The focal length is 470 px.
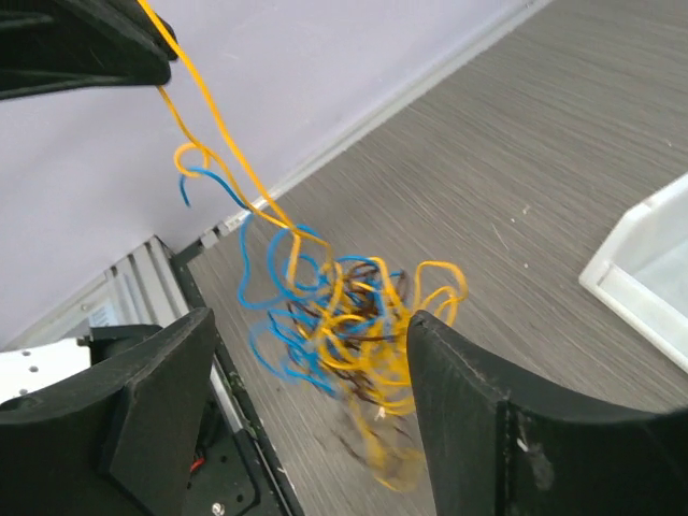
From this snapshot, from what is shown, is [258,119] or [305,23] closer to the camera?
[305,23]

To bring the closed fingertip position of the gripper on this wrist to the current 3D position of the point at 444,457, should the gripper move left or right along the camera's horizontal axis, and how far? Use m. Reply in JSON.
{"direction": "right", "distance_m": 0.035}

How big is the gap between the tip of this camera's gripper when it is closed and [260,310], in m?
0.38

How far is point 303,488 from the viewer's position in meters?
0.39

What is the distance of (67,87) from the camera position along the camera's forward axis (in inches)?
6.16

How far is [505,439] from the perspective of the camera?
0.07 m

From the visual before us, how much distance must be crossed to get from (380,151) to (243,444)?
38.3cm

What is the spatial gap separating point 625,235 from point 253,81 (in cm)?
46.3

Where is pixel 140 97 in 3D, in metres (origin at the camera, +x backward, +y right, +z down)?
(-0.540, -0.243, -0.192)

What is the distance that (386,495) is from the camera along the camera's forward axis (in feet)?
1.20

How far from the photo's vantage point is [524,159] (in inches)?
20.16

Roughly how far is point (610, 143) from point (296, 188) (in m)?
0.36

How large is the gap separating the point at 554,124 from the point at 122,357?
0.54 metres

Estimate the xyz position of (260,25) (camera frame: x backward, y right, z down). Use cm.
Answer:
(-56.6, -10.3, -28.6)

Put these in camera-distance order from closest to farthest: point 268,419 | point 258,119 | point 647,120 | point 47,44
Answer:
point 47,44 → point 268,419 → point 647,120 → point 258,119

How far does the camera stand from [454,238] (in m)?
0.48

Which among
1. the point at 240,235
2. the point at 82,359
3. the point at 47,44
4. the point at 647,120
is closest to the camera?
the point at 47,44

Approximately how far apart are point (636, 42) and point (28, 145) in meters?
0.71

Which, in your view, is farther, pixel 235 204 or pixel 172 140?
pixel 235 204

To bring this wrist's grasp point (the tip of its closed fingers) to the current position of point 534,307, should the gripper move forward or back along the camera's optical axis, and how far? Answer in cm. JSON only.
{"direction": "forward", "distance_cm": 26.5}

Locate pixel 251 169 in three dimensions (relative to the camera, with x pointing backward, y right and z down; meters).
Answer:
(-0.654, -0.132, -0.125)

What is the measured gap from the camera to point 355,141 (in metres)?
0.63

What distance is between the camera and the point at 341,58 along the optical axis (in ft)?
2.14

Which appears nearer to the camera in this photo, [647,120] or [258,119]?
[647,120]

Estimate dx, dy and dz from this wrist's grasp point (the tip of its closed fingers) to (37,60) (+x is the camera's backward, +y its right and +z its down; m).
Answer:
(-0.001, -0.091, -0.086)

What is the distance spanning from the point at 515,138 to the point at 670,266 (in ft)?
0.70

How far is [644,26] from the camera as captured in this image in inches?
22.31
